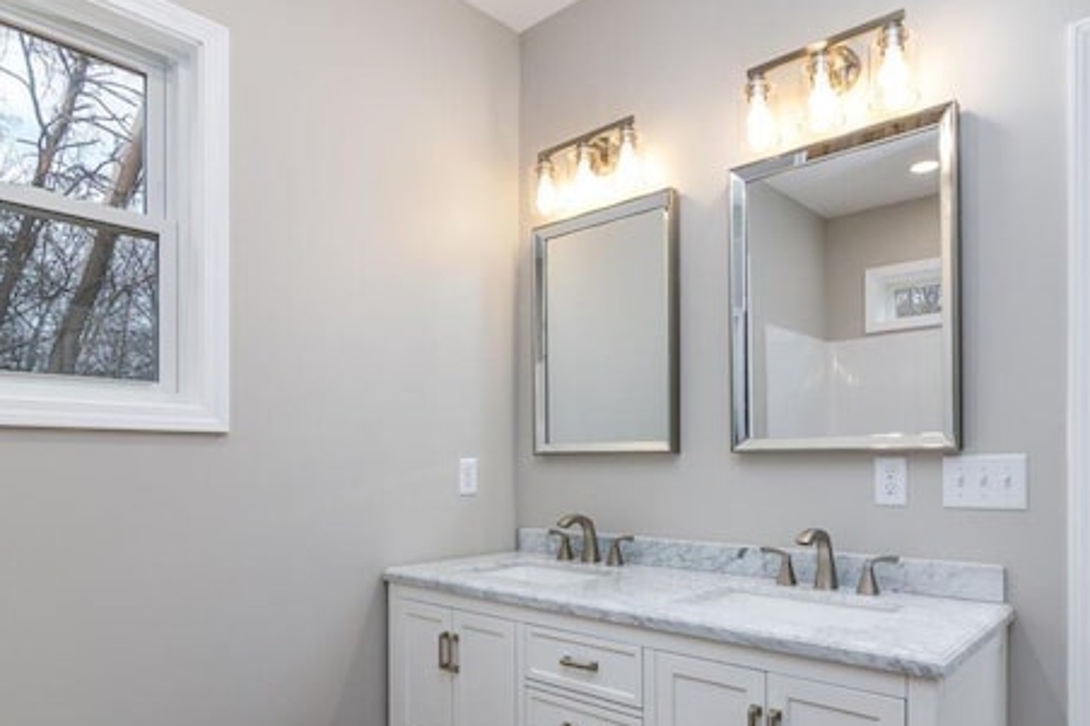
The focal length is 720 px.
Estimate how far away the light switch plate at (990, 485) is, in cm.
163.0
